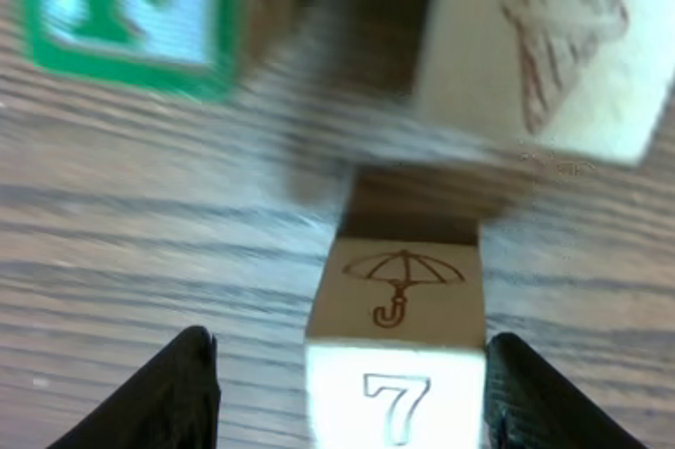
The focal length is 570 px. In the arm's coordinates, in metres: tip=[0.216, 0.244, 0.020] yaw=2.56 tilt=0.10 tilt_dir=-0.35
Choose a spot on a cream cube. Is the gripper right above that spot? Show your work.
Cream cube: at (398, 320)
Spot straight below the gripper: (363, 361)
Error right in the picture ≈ 0.006 m
Error up in the picture ≈ 0.006 m
Picture right, in the arm's axes = (cos(yaw), sin(yaw)) = (cos(2.56), sin(2.56)) = (-0.836, 0.549)
Picture up, in the arm's axes = (-sin(yaw), cos(yaw)) = (-0.549, -0.836)
Move = error right * picture right + error up * picture up = 0.006 * (-0.836, 0.549) + 0.006 * (-0.549, -0.836) = (-0.008, -0.002) m
Target = tip + move = (0.216, 0.244) + (-0.008, -0.002) = (0.208, 0.242) m
Distance to move = sqrt((-0.008)^2 + (-0.002)^2) = 0.008 m
Lined up (within 0.02 m)? 0.008 < 0.02, so yes
